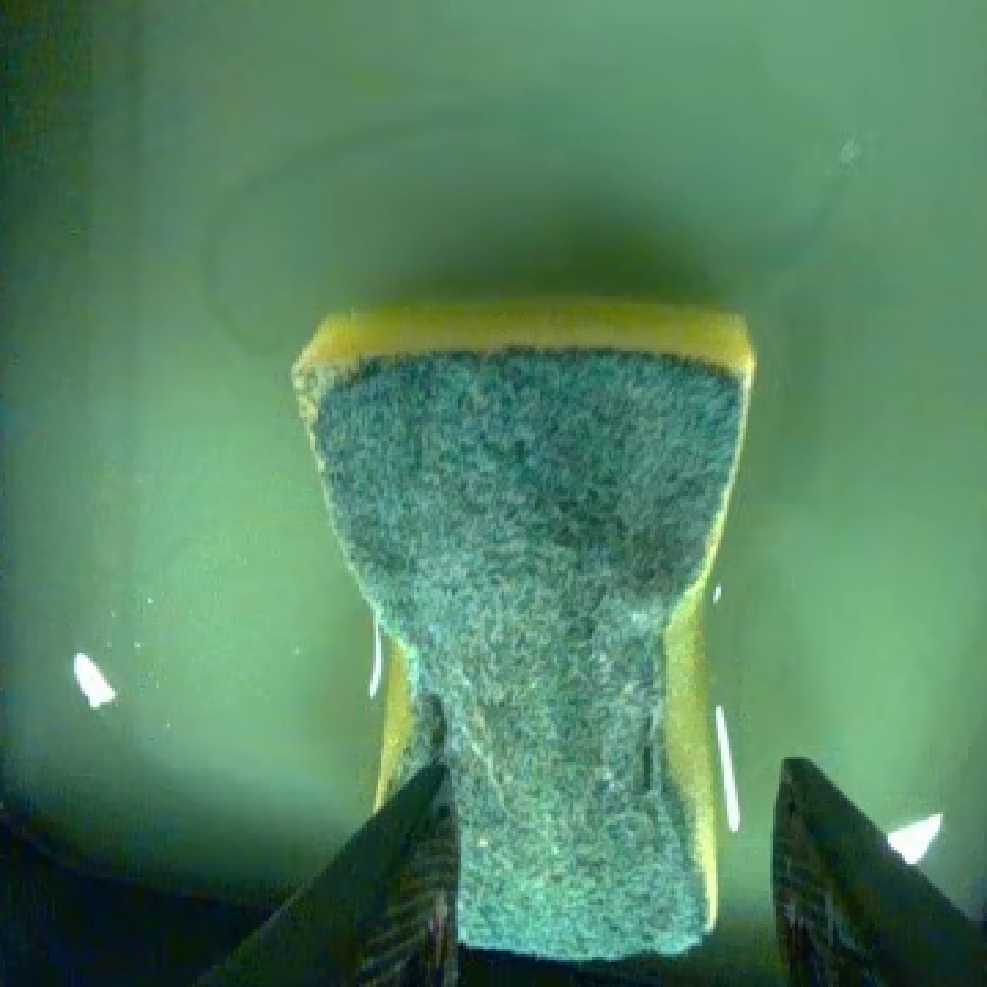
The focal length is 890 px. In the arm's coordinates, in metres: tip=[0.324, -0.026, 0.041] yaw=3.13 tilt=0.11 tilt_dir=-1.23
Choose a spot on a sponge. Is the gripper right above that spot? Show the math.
Sponge: pixel (525, 426)
Where the gripper would land: (621, 686)
Offset right in the image ≈ -0.012 m
Offset up in the image ≈ 0.036 m
Image right, in the arm's axes = (cos(yaw), sin(yaw)) = (cos(3.13), sin(3.13)) = (-1.000, 0.012)
Image up, in the arm's axes = (-sin(yaw), cos(yaw)) = (-0.012, -1.000)
Move = offset right * image right + offset up * image up = -0.012 * (-1.000, 0.012) + 0.036 * (-0.012, -1.000) = (0.012, -0.036) m
Goal = tip + move = (0.324, -0.026) + (0.012, -0.036) = (0.336, -0.062) m
Distance to move = sqrt(0.012^2 + (-0.036)^2) = 0.038 m
Lined up (within 0.02 m)? 0.038 >= 0.02, so no
